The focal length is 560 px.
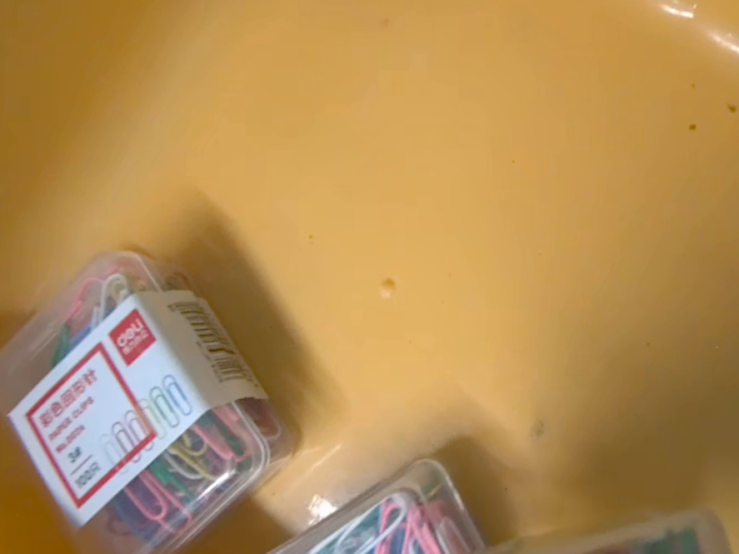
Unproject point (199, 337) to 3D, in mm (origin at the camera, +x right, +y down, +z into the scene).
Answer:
(-41, 15, 169)

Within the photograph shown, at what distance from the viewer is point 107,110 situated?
205 mm

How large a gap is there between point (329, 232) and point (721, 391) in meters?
0.116

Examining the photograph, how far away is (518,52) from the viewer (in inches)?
6.10

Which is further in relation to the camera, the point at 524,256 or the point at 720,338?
the point at 524,256

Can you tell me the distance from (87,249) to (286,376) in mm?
73

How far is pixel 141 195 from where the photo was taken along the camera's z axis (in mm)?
201

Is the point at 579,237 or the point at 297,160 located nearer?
the point at 579,237

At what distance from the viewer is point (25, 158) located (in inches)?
8.22

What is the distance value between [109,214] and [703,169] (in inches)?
6.91

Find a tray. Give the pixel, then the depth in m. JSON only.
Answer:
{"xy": [138, 400], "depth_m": 0.164}

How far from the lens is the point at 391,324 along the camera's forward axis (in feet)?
0.536

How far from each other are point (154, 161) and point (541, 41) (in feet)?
0.398

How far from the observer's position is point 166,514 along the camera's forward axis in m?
0.164

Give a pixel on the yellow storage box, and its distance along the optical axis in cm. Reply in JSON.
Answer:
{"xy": [517, 148], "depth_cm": 15.3}

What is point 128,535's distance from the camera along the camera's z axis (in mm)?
167

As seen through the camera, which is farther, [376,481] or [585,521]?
[376,481]

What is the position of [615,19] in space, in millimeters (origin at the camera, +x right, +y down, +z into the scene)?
(67, -67, 144)

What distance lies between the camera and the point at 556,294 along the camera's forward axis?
0.144m
